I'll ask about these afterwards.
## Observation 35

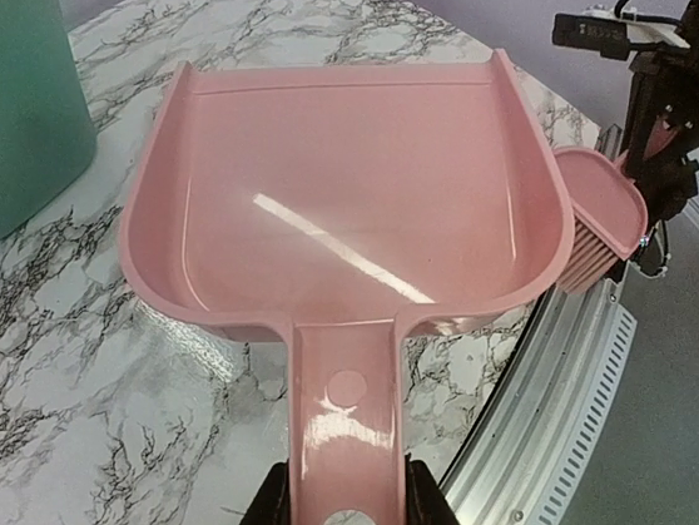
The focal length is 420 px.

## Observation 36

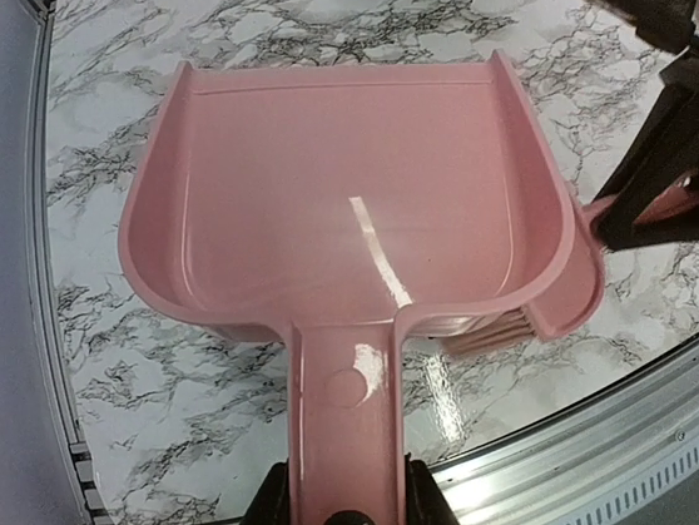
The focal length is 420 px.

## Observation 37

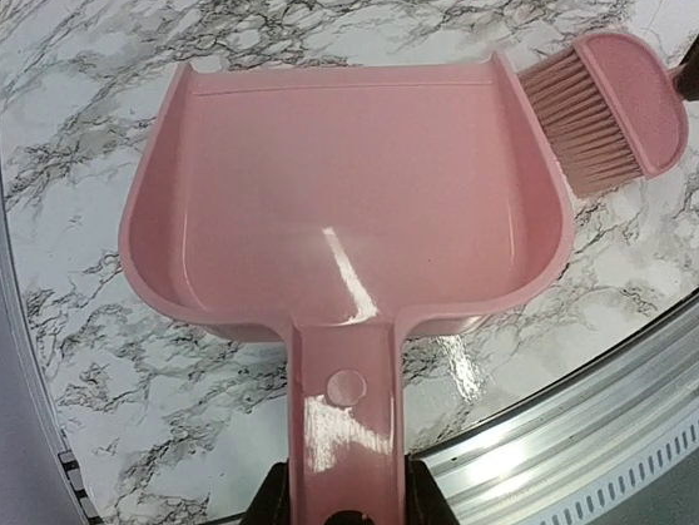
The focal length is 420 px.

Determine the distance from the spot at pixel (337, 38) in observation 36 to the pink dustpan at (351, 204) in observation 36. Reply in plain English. About 32.2 centimeters.
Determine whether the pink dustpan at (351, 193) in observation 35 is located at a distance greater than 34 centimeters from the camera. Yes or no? No.
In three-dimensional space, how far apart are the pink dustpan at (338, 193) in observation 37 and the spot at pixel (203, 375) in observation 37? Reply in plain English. 21.3 centimeters or so.
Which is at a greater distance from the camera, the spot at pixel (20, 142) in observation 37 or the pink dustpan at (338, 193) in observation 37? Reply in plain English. The spot at pixel (20, 142) in observation 37 sits farther back.
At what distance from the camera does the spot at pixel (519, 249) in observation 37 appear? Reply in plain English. 13.7 centimeters or so.
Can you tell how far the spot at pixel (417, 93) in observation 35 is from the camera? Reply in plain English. It's about 16.3 centimeters away.
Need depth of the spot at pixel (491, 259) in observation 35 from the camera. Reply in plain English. Looks like 13.9 centimeters.
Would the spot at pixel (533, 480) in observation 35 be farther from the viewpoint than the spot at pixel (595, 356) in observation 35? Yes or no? No.
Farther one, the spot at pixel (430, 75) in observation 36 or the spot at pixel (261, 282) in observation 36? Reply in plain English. That would be the spot at pixel (430, 75) in observation 36.
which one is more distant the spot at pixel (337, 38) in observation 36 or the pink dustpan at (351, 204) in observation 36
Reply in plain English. It would be the spot at pixel (337, 38) in observation 36.
